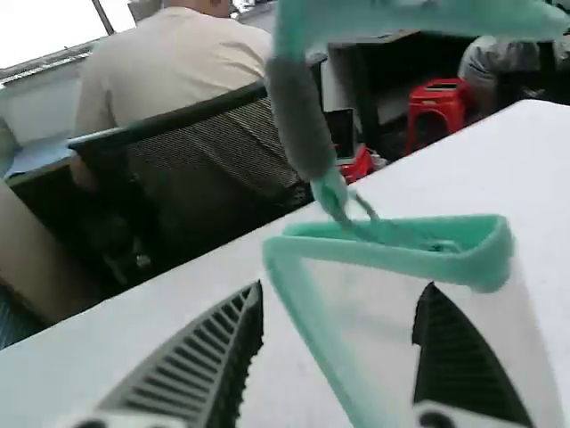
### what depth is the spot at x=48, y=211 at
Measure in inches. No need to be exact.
57 in

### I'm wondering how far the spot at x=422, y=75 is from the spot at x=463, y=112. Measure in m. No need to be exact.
0.63 m

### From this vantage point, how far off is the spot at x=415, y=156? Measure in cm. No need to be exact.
69 cm

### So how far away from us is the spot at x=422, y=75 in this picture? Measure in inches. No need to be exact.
98 in

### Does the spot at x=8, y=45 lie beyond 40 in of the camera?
yes

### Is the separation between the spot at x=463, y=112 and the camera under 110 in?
yes

